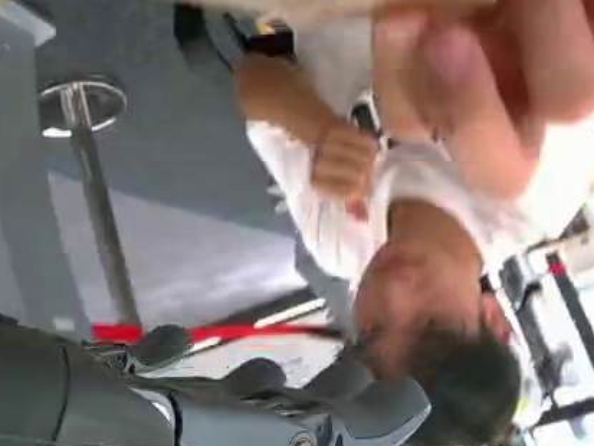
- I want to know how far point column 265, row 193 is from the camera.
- ~3.76 meters
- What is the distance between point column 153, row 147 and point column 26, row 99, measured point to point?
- ~1.10 meters
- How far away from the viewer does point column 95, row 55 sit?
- ~1.94 meters
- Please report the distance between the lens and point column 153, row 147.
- ~2.68 meters
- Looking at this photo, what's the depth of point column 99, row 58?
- ~1.96 meters
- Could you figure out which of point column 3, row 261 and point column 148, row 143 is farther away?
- point column 148, row 143
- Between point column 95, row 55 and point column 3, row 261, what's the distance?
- ~0.87 meters
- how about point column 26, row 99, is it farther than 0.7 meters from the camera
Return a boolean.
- true
